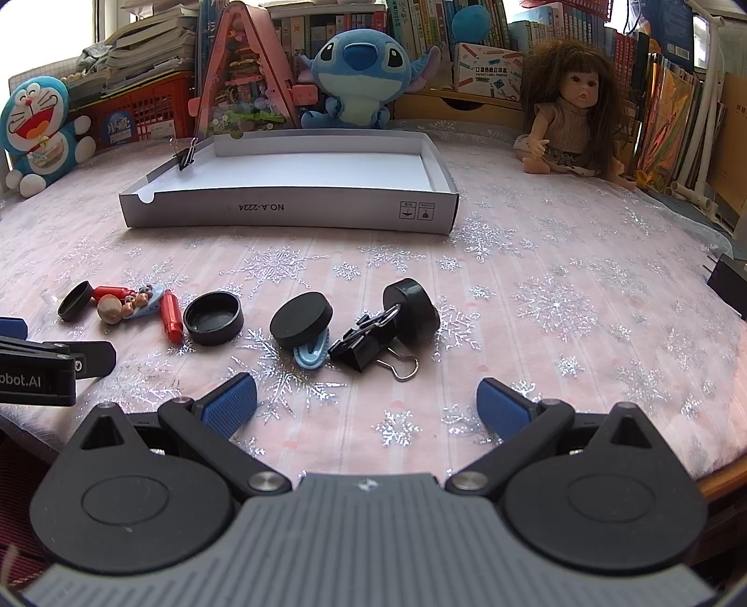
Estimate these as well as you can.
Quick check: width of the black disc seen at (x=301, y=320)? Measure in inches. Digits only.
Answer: 1.3
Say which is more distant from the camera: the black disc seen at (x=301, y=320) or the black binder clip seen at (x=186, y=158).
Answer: black binder clip
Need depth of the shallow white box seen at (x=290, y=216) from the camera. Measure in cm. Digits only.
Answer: 26.4
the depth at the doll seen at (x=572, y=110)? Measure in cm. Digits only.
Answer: 42.0
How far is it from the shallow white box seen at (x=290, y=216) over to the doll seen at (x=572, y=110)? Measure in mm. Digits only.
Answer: 472
